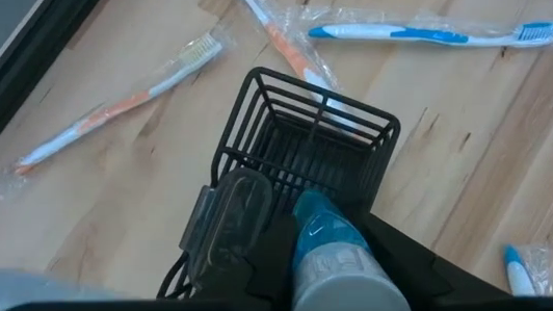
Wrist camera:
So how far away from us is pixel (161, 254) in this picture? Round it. 25 cm
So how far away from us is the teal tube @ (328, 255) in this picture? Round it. 7 cm
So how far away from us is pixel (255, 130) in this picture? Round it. 23 cm
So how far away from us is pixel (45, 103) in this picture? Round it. 28 cm
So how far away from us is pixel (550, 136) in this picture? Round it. 23 cm
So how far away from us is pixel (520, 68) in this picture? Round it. 24 cm
